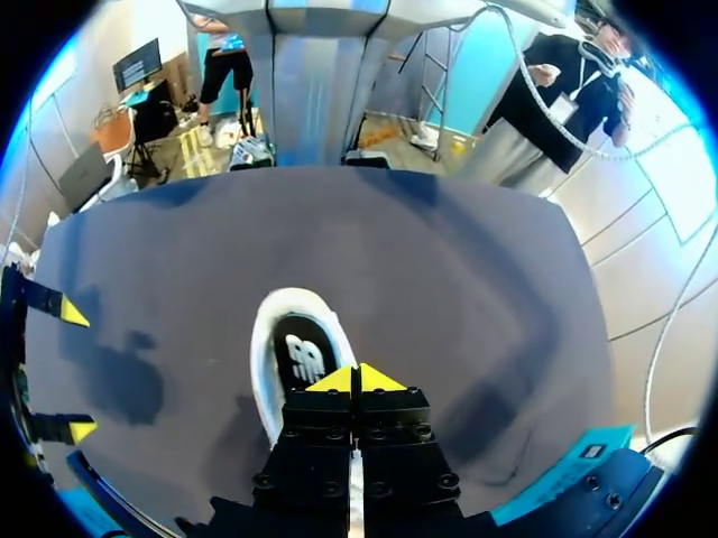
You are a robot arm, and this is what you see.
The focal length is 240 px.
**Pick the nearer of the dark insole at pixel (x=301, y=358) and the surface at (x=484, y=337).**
The dark insole at pixel (x=301, y=358), by the look of it.

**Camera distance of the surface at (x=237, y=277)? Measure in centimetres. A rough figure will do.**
28 cm.

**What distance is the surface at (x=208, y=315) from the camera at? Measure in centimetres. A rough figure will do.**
The depth is 26 cm.

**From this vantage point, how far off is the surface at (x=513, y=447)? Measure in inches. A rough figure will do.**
About 9 in.

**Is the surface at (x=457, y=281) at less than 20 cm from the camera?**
no

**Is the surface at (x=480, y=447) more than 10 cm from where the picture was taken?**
yes

